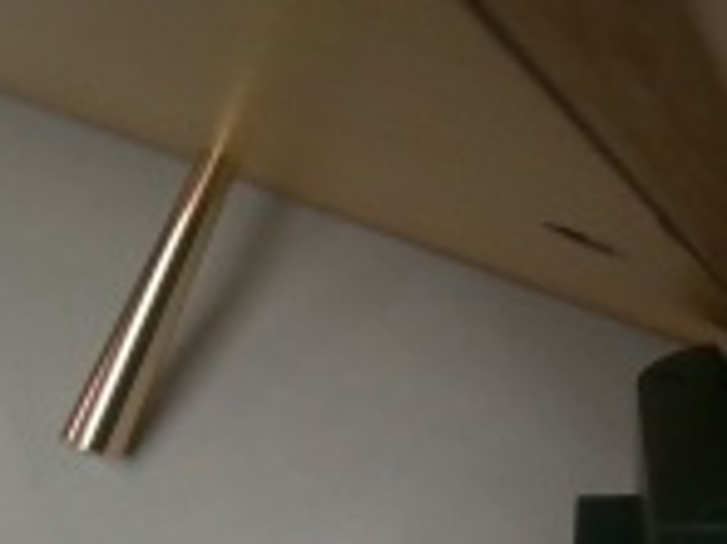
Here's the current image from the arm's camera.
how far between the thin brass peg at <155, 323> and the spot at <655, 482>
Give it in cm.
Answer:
Just about 9.2 centimetres.
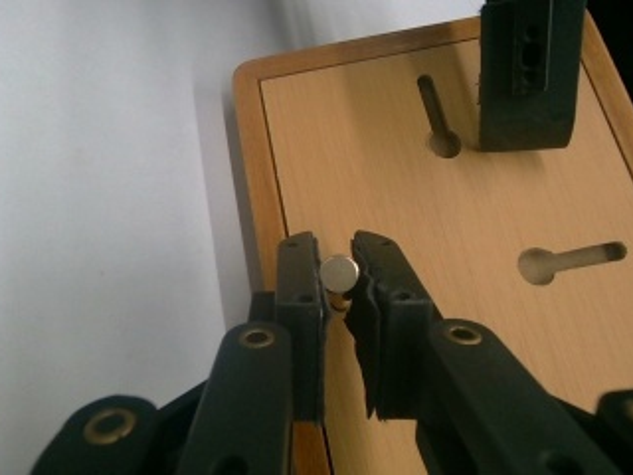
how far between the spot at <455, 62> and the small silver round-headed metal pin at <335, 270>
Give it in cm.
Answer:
Just about 8.1 centimetres.
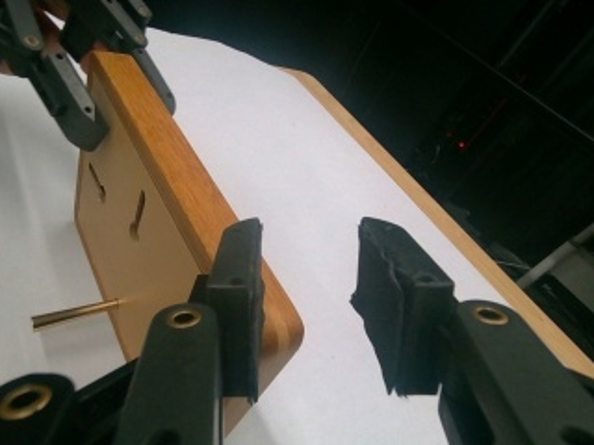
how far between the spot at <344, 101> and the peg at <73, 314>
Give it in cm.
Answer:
Just about 160.5 centimetres.
